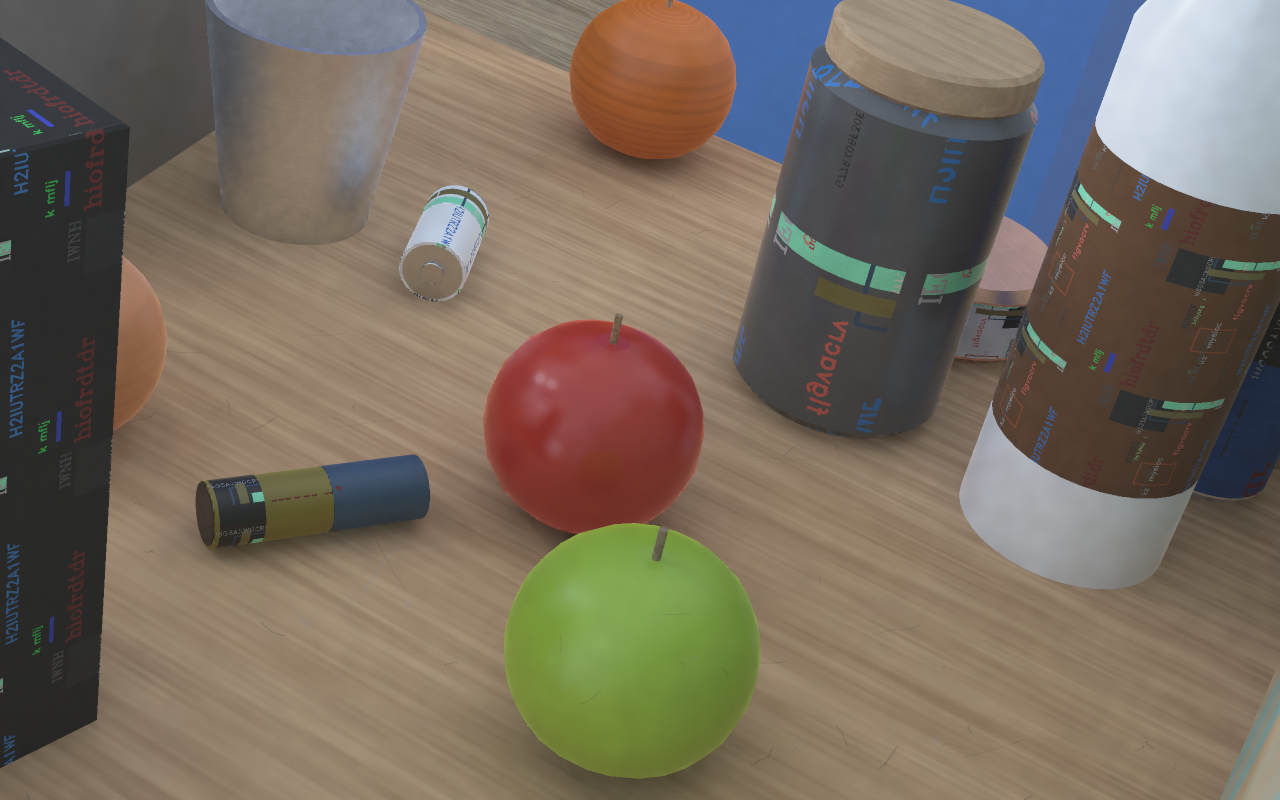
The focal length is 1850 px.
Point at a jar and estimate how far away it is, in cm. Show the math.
Location: (886, 213)
Edge pixels: (778, 180), (991, 251)
Apparent span = √((991 − 778)² + (251 − 180)²) = 225 px
Physical span ≈ 8.0 cm
Depth = focal length × physical span / apparent span = 1850 × 8.0 / 225 = 65.8 cm
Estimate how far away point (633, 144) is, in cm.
82.9
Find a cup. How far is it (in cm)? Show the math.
Location: (307, 109)
Edge pixels: (215, 122), (396, 122)
Apparent span = 396 − 215 = 181 px
Physical span ≈ 6.9 cm
Depth = focal length × physical span / apparent span = 1850 × 6.9 / 181 = 70.5 cm
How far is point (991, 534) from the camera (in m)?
0.652
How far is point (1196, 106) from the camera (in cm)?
55.2
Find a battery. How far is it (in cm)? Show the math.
Location: (444, 243)
Edge pixels: (414, 229), (474, 257)
Apparent span = √((474 − 414)² + (257 − 229)²) = 66 px
Physical span ≈ 2.5 cm
Depth = focal length × physical span / apparent span = 1850 × 2.5 / 66 = 70.1 cm
